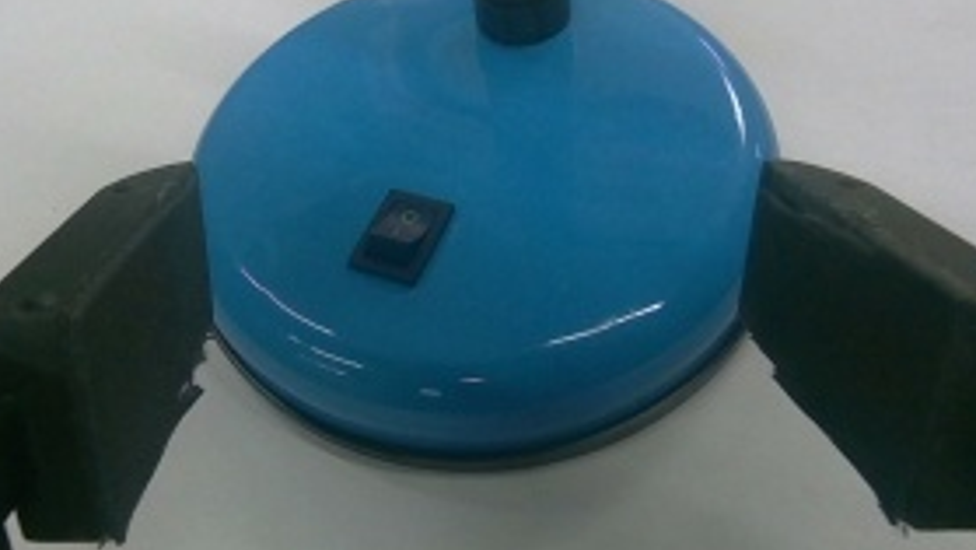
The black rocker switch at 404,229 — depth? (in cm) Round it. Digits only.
16
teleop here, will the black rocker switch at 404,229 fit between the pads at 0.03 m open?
yes
